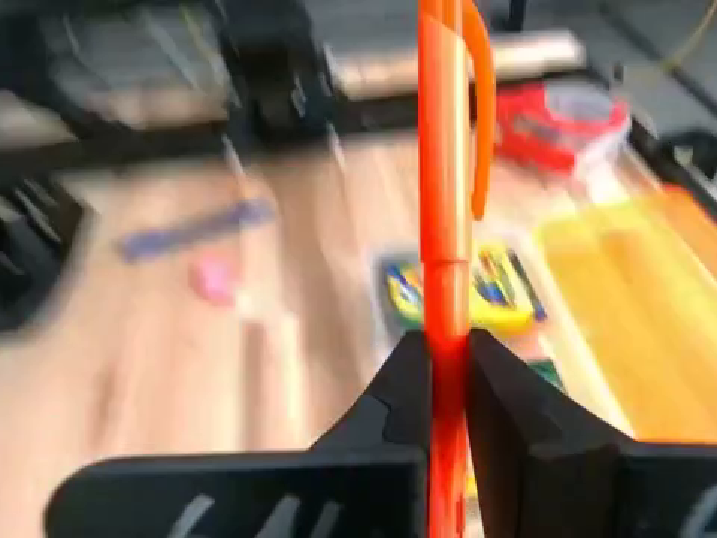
Point to the orange-red pen, then give the depth in centimetres. Answer: (x=442, y=180), 9.2 centimeters
What's nearer the camera in this picture, point (x=93, y=307) or point (x=175, y=408)? Answer: point (x=175, y=408)
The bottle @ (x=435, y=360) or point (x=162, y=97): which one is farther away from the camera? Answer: bottle not visible
Where along the depth axis is point (x=48, y=308), counting from the camera in centimetres? Answer: 41.9 centimeters
